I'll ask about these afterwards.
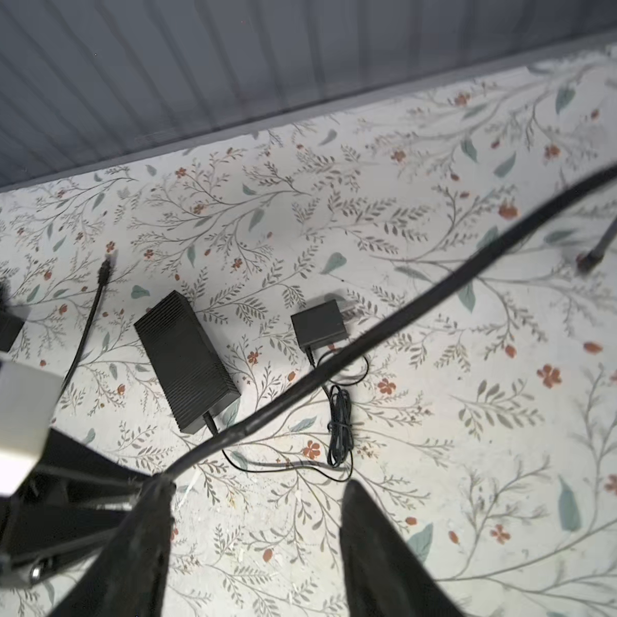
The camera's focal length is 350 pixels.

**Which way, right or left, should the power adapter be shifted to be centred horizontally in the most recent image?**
Right.

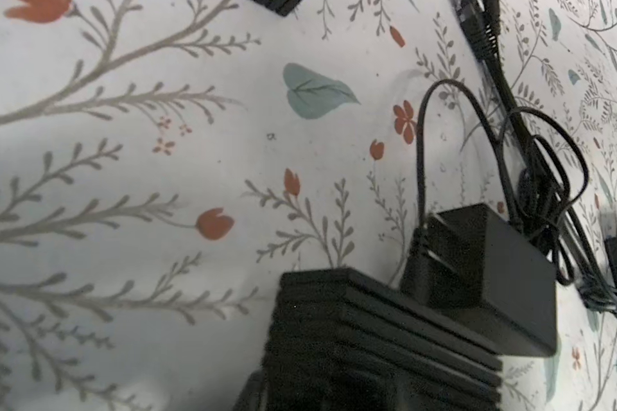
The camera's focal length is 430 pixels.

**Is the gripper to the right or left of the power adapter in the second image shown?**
Left.

